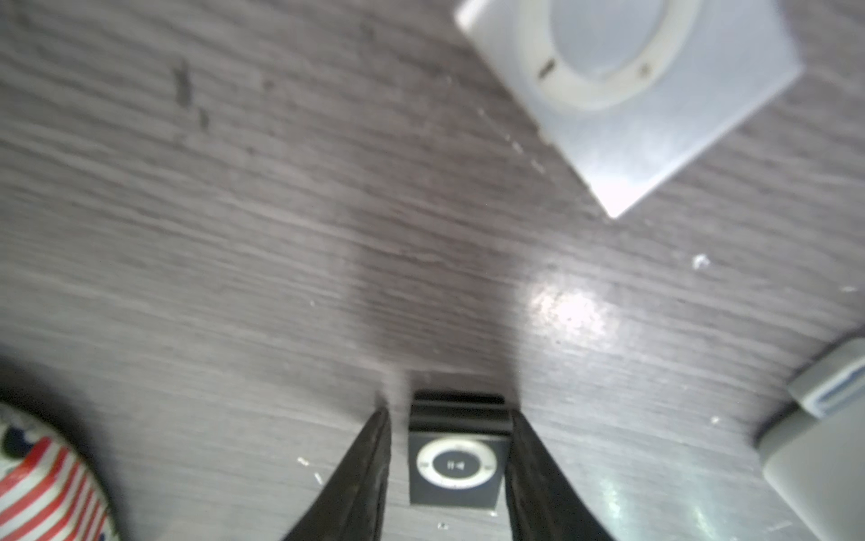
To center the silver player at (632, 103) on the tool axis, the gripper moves 2.9 centimeters right and 8.7 centimeters up.
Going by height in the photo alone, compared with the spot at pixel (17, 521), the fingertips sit higher.
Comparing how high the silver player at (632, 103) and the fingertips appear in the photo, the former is higher.
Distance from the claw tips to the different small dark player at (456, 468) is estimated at 1.2 centimeters.
